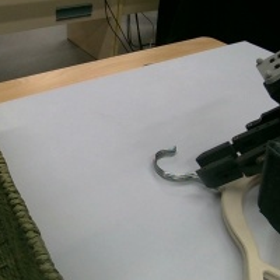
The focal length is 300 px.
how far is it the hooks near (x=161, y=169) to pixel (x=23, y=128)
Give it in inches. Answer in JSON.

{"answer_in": 7}

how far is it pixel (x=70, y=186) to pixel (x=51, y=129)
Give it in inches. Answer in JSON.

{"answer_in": 4}

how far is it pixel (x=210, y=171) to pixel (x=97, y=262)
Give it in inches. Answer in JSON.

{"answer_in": 6}

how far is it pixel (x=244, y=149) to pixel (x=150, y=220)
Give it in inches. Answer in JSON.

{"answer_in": 5}

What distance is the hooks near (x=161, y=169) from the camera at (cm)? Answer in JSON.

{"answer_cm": 35}

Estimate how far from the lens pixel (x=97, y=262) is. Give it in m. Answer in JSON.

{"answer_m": 0.26}

